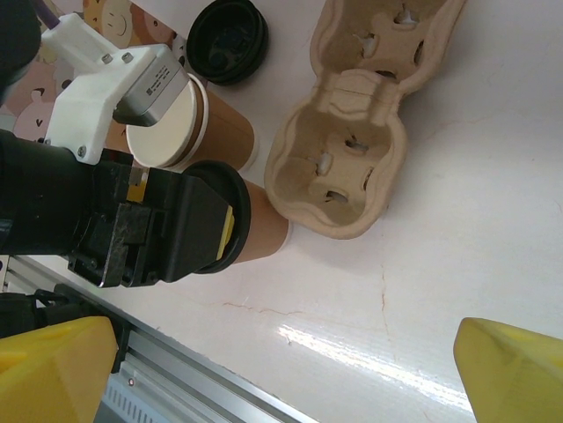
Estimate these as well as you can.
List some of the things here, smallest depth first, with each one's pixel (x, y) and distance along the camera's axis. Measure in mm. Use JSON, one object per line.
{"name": "brown paper cup", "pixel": [199, 126], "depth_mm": 278}
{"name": "brown paper cup", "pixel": [269, 231], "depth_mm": 295}
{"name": "cardboard cup carrier", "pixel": [333, 166], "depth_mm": 304}
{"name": "black plastic lid", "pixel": [229, 40], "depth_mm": 374}

